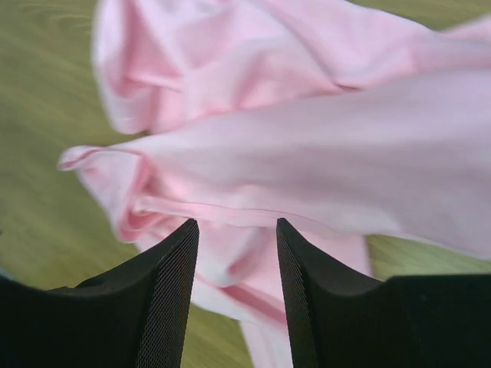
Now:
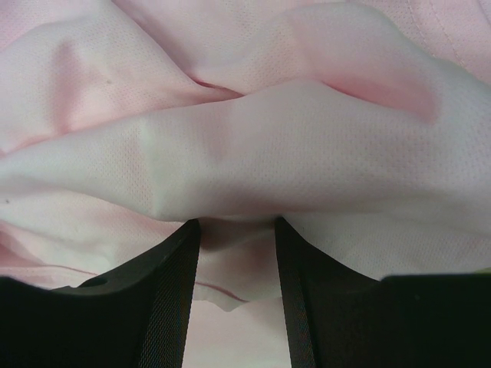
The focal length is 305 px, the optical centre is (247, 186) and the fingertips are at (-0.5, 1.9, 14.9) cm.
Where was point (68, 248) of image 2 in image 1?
[212, 188]
